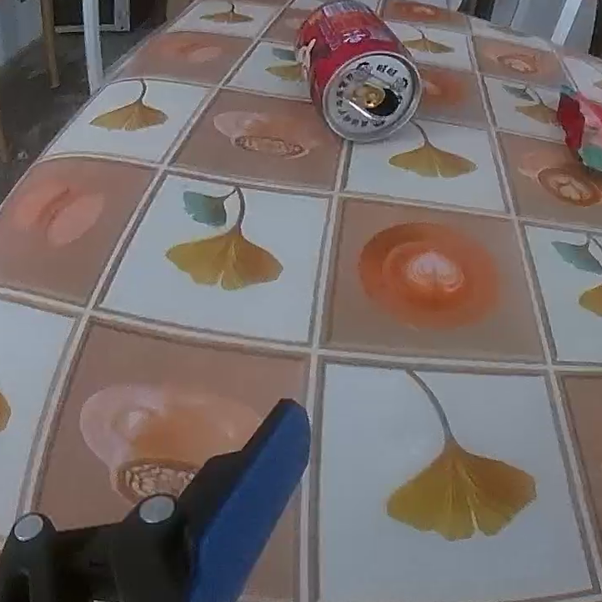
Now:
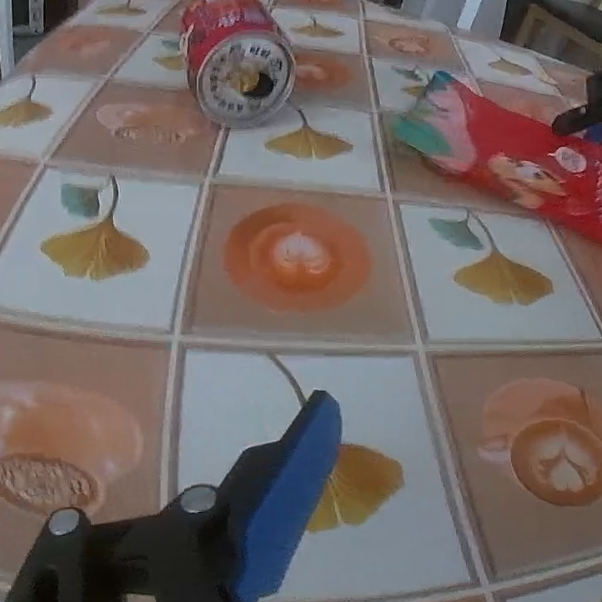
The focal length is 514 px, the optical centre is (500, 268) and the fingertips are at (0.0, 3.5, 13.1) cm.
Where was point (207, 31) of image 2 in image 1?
[331, 46]
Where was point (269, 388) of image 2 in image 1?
[410, 402]
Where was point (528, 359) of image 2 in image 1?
out of view
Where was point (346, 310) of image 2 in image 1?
[480, 328]
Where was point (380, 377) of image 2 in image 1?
[514, 394]
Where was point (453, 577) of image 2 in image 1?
[577, 584]
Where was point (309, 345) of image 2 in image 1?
[447, 362]
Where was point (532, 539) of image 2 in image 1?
out of view
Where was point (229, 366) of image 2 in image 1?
[369, 380]
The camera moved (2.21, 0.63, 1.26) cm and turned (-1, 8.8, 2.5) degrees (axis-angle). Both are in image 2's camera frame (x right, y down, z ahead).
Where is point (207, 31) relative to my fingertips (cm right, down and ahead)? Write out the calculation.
Match in image 1: (331, 46)
Lens distortion: too large to triangulate
Estimated depth ≈ 22.4 cm
Right of the camera ≈ -16.0 cm
Down from the camera ≈ -12.9 cm
Offset = (right, down, depth) - fingertips = (-16.0, -12.9, 22.4) - (0.0, 3.5, 13.1) = (-16.0, -16.4, 9.3) cm
Between the fingers? no
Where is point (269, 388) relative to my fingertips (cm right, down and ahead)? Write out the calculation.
Match in image 1: (410, 402)
Lens distortion: too large to triangulate
Estimated depth ≈ 16.4 cm
Right of the camera ≈ -8.1 cm
Down from the camera ≈ 4.2 cm
Offset = (right, down, depth) - fingertips = (-8.1, 4.2, 16.4) - (0.0, 3.5, 13.1) = (-8.1, 0.7, 3.3) cm
Between the fingers? no
